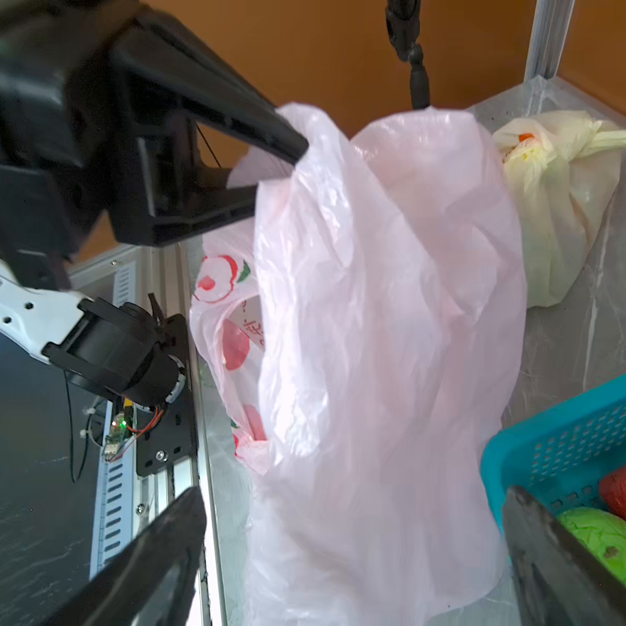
- On which side should I place a label so it stays clear of the teal basket near (560,450), left or right?
- Left
- Which half of the photo, left or right, would you crop off to get rid of the part of the teal basket near (560,450)?
- Right
